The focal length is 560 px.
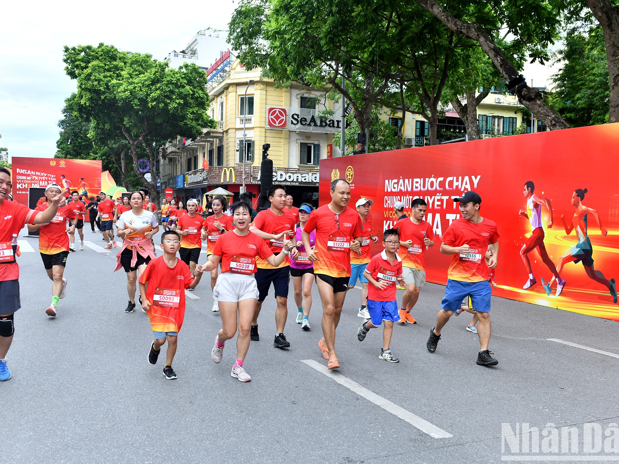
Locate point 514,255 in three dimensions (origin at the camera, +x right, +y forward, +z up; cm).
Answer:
(385, 1057, -43)

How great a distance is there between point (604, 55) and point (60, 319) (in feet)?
79.9

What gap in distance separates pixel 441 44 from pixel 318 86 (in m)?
8.50

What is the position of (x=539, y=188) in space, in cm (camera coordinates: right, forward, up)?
(414, 1014, 78)

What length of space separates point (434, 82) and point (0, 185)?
14.4 metres

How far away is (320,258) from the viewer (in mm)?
5739

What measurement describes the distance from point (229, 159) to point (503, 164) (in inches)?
1228

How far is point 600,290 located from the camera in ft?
29.9

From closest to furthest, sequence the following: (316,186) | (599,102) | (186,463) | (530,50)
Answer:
(186,463) → (530,50) → (599,102) → (316,186)

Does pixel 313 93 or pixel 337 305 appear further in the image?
pixel 313 93

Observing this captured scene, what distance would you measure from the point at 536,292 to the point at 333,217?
19.5 ft

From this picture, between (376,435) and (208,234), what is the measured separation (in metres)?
6.51

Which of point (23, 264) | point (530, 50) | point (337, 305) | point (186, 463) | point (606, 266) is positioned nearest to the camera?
point (186, 463)

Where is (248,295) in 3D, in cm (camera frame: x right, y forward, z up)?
(-58, 533, -61)

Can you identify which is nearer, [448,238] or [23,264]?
[448,238]

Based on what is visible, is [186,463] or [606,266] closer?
[186,463]

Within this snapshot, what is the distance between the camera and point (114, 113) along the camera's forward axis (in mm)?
37598

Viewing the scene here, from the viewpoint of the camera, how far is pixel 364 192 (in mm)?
15181

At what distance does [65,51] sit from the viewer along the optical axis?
36.7 meters

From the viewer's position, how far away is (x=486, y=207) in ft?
36.6

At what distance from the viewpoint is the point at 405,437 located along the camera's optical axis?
3922 mm

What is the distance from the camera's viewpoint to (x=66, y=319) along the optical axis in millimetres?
7733

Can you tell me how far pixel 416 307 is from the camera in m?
9.41
